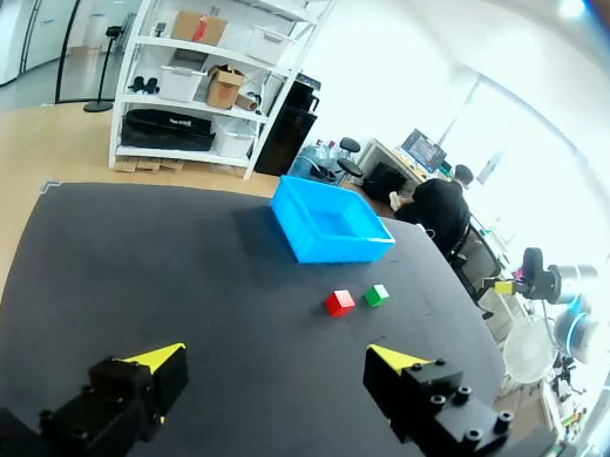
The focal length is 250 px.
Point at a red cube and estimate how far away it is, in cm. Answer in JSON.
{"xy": [339, 304], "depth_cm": 35.4}
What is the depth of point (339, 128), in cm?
232.5
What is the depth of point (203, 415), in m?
0.206
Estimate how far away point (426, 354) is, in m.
0.393
